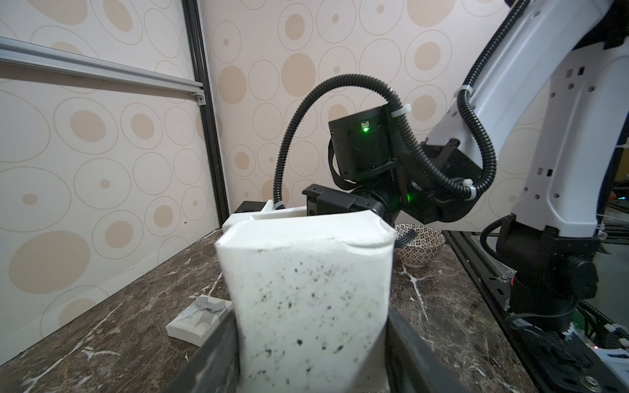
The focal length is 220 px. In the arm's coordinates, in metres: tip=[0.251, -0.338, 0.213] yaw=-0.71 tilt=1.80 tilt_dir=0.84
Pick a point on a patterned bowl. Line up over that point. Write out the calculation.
Patterned bowl: at (422, 249)
Spot straight below the gripper: (312, 319)
Gap right in the image ≈ 0.211 m
Gap up in the image ≈ 0.317 m
Image right, in the arm's axes = (cos(yaw), sin(yaw)) = (cos(-0.71), sin(-0.71)) = (0.758, -0.652)
Image up, in the arm's axes = (-sin(yaw), cos(yaw)) = (0.652, 0.758)
Move = gap right * image right + gap up * image up = 0.211 * (0.758, -0.652) + 0.317 * (0.652, 0.758) = (0.367, 0.103) m
Goal = tip + move = (0.251, -0.338) + (0.367, 0.103) = (0.618, -0.235) m
Length of the move = sqrt(0.367^2 + 0.103^2) = 0.381 m
Already lined up (within 0.02 m)? 0.381 >= 0.02, so no
